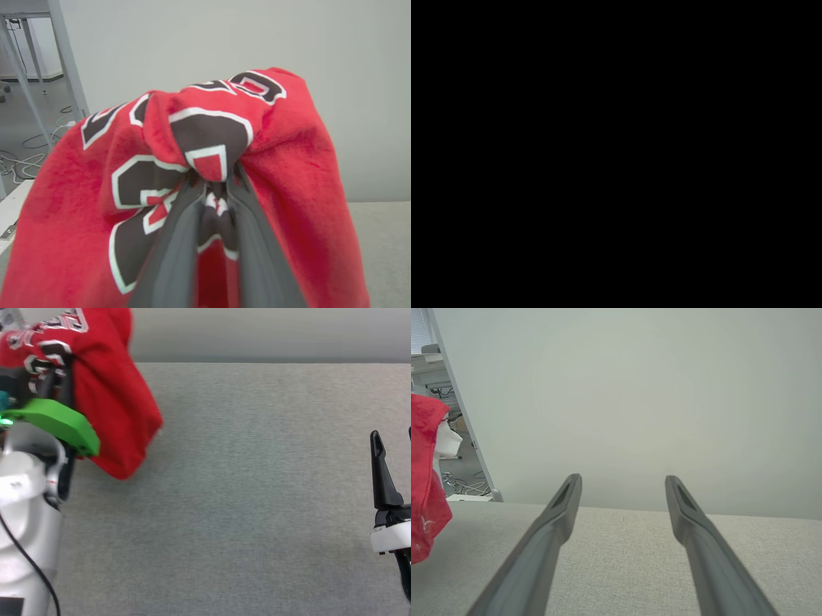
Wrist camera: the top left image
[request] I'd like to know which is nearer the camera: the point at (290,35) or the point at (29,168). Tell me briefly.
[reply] The point at (290,35), by the look of it.
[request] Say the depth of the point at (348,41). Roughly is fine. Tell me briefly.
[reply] The depth is 42 centimetres.
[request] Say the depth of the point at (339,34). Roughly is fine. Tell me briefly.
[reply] That's 41 centimetres.
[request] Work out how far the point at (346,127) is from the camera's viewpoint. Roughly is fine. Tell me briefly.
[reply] Approximately 52 centimetres.
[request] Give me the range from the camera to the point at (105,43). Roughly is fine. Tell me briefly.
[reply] About 46 centimetres.
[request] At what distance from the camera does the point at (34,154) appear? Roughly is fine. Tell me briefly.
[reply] That's 122 centimetres.
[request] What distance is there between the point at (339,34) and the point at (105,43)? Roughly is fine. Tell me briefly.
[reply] Best guess: 49 centimetres.
